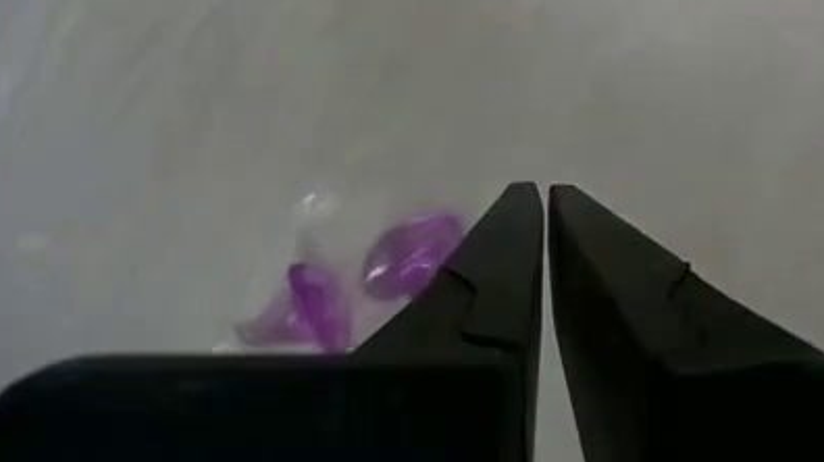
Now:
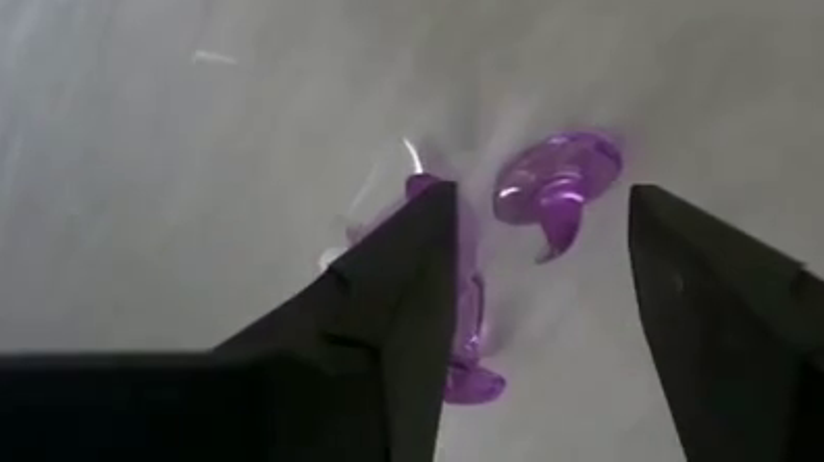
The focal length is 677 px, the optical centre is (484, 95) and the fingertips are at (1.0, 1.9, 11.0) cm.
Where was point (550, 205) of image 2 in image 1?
[408, 274]
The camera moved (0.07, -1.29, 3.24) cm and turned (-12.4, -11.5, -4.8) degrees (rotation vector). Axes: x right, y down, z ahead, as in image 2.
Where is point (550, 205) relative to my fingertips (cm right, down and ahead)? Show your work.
In image 1: (408, 274)
Lens distortion: small
With the camera's turn undone = (408, 274) rotated by (12.4, 11.5, 4.8) degrees = (537, 122)
Shift in y = 122 - 205 = -83 px
Pixels from centre = 122 - 95 = 27 px
Depth = (focal length * move down - pixels from centre * move ahead) / shift = (677 * (-1.29) - 27 * 3.24) / (-83) = (-873.33 - 87.48) / (-83) = -960.81 / (-83) = 11.6 cm
Right of the camera = (x - centre x) * depth / focal length = (550 - 484) * 11.6 / 677 = 1.1 cm
Down from the camera = (y - centre y) * depth / focal length = (205 - 95) * 11.6 / 677 = 1.9 cm
From the fingertips = (right, down, depth) - fingertips = (1.1, 1.9, 11.6) - (1.0, 1.9, 11.0) = (0.1, 0.0, 0.6) cm
If I closed now, would that point be between the fingertips? maybe
